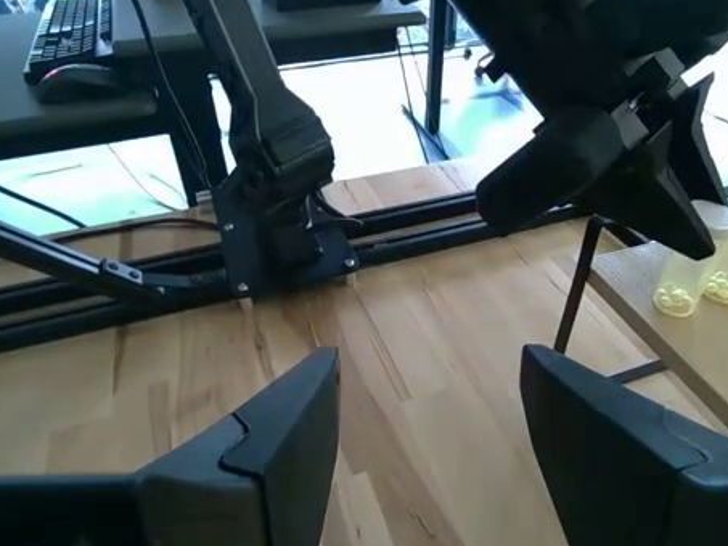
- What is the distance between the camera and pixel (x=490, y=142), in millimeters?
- 2590 mm
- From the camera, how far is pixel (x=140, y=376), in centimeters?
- 44.9 cm
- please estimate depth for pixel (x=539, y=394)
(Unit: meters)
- 0.094 m
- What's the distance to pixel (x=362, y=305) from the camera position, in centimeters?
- 50.7 cm
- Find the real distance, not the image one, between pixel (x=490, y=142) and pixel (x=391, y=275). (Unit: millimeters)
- 2238 mm
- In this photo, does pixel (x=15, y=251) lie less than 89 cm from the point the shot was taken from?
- yes
